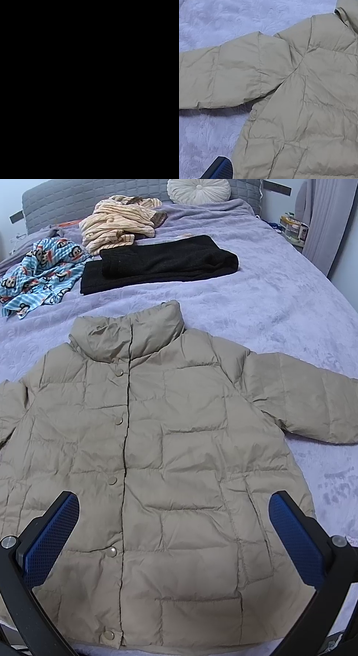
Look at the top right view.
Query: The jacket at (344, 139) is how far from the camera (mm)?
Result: roughly 289 mm
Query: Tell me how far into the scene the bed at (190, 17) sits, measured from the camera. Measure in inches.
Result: roughly 22.0 in
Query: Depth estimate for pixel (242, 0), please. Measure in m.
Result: roughly 0.534 m
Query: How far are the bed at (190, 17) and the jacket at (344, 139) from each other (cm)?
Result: roughly 54.8 cm
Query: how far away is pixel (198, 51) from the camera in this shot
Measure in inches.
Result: roughly 17.7 in
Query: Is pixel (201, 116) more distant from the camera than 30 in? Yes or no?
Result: no
